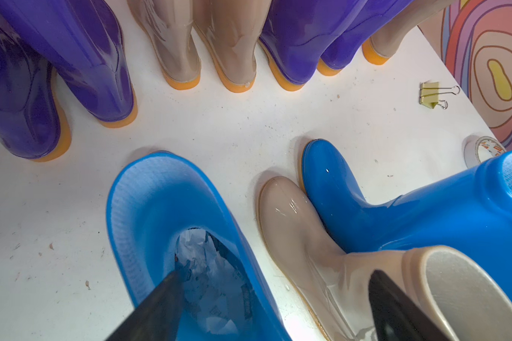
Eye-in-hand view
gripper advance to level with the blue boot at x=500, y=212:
0.07 metres.
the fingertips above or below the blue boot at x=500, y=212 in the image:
Below.
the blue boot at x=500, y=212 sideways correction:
Right by 0.15 metres.
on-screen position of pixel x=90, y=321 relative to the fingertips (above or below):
Below.
